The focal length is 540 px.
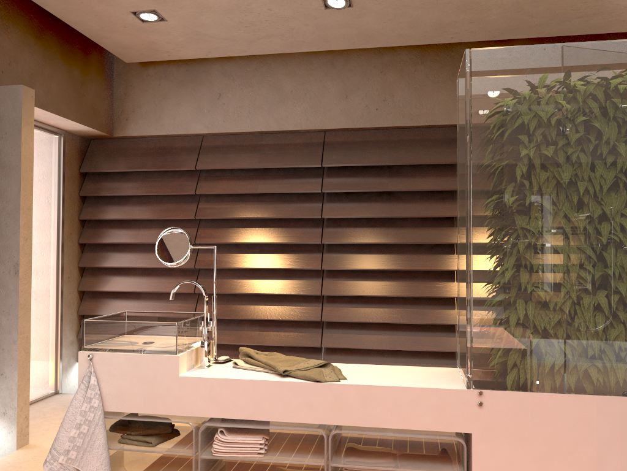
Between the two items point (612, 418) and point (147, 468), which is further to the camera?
point (147, 468)

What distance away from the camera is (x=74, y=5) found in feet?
10.3

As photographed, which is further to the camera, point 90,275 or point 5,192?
point 90,275

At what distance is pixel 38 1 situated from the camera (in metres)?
3.09

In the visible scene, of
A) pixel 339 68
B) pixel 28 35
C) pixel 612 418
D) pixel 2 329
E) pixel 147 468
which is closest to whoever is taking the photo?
pixel 612 418

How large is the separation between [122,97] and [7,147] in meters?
1.51

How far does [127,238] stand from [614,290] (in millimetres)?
3481

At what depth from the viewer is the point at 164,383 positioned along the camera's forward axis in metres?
2.10

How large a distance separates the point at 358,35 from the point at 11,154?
222 centimetres

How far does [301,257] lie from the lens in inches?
159

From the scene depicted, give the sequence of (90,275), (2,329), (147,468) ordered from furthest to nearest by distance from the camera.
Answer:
(90,275) > (2,329) > (147,468)

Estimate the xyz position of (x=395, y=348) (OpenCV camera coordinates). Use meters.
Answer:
(0.59, 0.80, 3.87)

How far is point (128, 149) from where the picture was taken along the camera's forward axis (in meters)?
4.38

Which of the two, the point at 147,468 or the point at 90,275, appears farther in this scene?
the point at 90,275

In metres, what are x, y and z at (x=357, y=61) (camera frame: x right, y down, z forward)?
(0.33, -1.30, 4.05)

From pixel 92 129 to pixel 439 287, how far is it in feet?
9.33

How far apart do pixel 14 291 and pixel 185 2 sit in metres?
1.87

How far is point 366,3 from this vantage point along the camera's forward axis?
3103 mm

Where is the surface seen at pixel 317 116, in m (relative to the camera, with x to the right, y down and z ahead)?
(0.03, -0.90, 4.09)

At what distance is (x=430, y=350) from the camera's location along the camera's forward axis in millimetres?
3830

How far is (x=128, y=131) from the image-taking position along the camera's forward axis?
4.36 m

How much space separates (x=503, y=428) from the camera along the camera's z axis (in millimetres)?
1876

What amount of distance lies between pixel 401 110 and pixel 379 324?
1575mm
